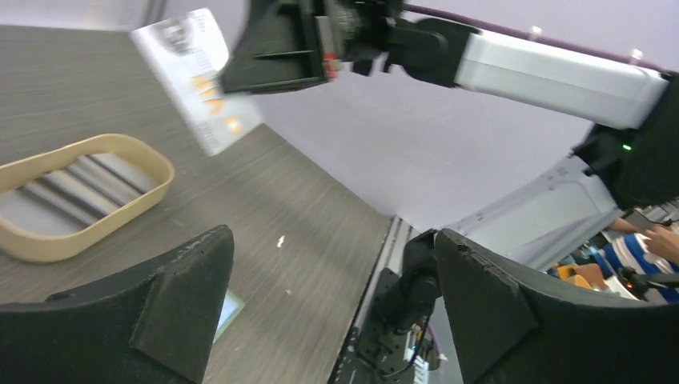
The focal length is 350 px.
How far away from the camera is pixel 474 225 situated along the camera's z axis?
43.4 cm

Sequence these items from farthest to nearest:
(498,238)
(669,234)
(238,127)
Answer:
1. (669,234)
2. (498,238)
3. (238,127)

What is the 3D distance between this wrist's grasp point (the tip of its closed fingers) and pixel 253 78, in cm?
15.3

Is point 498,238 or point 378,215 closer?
point 498,238

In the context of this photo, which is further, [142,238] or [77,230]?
[142,238]

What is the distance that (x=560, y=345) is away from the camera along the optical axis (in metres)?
0.065

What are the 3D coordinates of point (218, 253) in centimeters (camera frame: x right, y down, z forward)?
(-4.5, 2.2, 12.8)

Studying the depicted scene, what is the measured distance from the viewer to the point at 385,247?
67.8 cm

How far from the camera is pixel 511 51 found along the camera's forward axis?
0.313 metres

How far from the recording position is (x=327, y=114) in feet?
2.464

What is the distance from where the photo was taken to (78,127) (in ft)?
1.523

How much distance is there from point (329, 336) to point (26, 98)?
0.503m

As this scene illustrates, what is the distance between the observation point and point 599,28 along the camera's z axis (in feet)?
1.797

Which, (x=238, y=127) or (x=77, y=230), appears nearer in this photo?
(x=238, y=127)

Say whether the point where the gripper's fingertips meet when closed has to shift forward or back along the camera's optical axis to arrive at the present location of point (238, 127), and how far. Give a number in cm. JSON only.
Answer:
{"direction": "forward", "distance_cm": 9.5}

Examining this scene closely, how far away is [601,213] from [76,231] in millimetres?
544

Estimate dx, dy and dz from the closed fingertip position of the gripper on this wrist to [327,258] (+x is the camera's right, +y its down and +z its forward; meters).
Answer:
(-0.018, 0.085, 0.409)

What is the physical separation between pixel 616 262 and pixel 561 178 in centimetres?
116.8

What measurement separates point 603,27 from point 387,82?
357 mm

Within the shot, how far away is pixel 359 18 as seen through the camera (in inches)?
12.25

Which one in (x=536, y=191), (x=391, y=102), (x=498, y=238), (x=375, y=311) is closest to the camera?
(x=536, y=191)

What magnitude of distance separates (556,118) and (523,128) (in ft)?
0.181

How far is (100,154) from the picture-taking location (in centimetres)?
42.5

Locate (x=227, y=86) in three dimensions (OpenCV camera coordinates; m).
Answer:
(-0.075, -0.073, 0.233)

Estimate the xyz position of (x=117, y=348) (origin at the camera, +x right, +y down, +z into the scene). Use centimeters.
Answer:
(-4.5, 3.2, 7.0)

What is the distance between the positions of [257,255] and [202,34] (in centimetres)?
31.6

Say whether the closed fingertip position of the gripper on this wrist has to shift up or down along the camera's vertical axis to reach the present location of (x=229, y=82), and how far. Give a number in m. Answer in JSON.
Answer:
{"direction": "up", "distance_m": 0.093}
